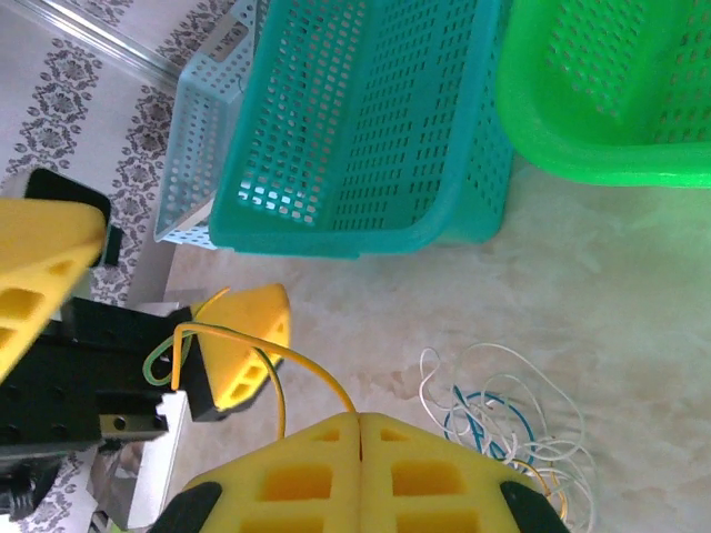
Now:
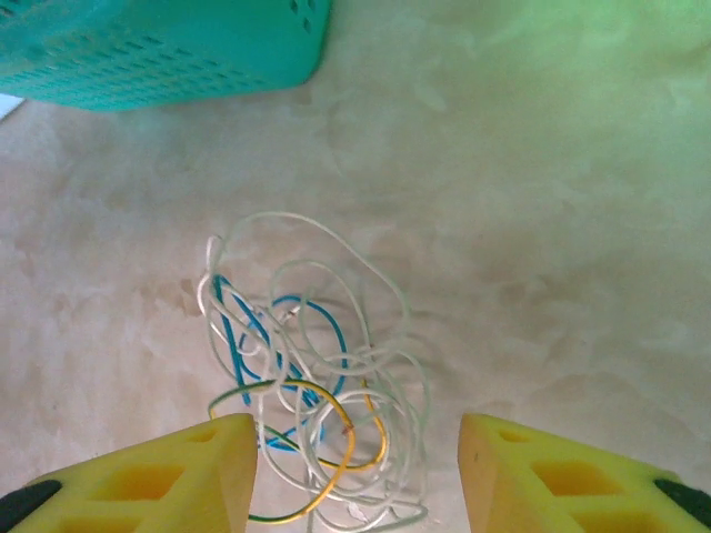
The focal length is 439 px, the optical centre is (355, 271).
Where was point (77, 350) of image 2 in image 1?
[304, 414]
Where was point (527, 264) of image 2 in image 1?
[671, 389]
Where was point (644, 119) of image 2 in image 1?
out of view
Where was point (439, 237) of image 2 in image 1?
[600, 362]
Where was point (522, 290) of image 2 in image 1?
[668, 408]
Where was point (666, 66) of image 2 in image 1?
out of view
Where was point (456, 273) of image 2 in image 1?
[614, 390]
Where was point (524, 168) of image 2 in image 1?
[665, 320]
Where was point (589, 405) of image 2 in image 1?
out of view
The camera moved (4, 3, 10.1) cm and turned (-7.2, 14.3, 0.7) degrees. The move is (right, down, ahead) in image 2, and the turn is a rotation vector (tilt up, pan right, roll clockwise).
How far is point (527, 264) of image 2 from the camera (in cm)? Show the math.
Match in image 1: (671, 389)
Lens distortion: small
Corrected for the turn = (671, 389) rotated by (7.2, -14.3, -0.7) degrees = (523, 318)
Parallax in y = 318 − 264 = 54 px
Pixels from centre = 318 − 271 = 47 px
Depth = (focal length × move down − pixels from centre × move ahead) / parallax = (439 × 3 − 47 × 10.1) / 54 = (1317 − 474.7) / 54 = 842.3 / 54 = 15.6 cm
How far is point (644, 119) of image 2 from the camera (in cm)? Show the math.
Match in image 1: out of view, so can't triangulate
Estimated depth ≈ 13.7 cm
